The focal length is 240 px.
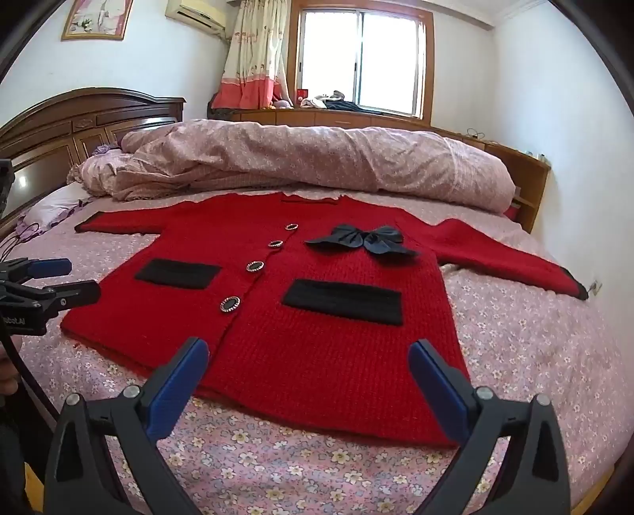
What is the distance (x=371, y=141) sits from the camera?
0.561m

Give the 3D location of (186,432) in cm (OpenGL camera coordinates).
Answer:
(-8.6, -11.6, -13.0)

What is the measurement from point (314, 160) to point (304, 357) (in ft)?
1.651

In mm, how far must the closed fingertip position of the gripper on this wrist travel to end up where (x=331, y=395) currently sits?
61

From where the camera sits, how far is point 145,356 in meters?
0.169

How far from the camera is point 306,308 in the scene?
0.231 m

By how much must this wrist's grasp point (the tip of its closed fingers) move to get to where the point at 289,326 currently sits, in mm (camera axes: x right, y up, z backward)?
(-16, -12, -81)

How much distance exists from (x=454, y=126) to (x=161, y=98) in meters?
2.840

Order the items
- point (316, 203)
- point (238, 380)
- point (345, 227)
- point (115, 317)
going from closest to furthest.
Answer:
1. point (238, 380)
2. point (115, 317)
3. point (345, 227)
4. point (316, 203)

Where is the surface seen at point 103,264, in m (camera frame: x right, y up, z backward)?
(-0.339, 0.012, -0.300)

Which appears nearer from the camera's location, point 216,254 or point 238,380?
point 238,380

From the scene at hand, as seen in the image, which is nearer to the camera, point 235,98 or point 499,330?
point 499,330

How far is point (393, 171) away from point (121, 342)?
2.107 ft

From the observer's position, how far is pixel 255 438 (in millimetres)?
137

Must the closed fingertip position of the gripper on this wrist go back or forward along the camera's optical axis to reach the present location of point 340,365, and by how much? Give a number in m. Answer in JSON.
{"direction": "forward", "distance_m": 0.049}

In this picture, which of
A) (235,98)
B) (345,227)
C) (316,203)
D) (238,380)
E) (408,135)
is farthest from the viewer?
(235,98)

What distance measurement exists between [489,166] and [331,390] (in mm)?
816

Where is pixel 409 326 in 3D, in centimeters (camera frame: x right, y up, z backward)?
(9.6, -5.2, -21.0)

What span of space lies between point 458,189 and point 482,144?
160.5 centimetres

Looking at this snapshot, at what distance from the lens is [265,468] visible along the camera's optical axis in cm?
11.6

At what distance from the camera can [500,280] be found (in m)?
0.286

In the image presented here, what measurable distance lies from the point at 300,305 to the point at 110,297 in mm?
237

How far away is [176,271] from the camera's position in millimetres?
273

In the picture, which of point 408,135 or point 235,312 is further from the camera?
point 408,135

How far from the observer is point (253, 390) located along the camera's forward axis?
0.156 metres

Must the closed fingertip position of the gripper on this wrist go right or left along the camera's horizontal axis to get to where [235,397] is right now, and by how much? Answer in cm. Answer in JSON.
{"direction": "left", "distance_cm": 5.1}

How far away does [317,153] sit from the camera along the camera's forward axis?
545 millimetres
